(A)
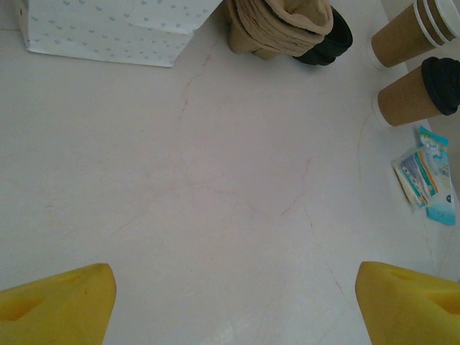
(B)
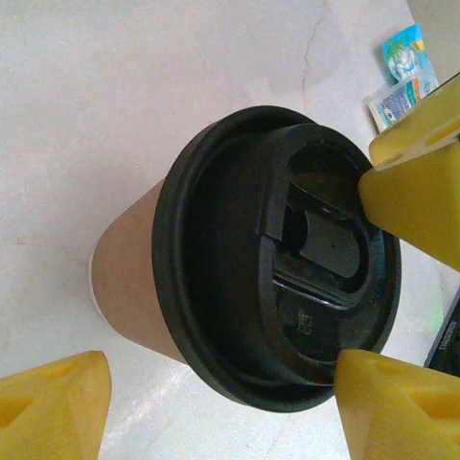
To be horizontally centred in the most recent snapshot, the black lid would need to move left.
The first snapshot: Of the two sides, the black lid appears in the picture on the right.
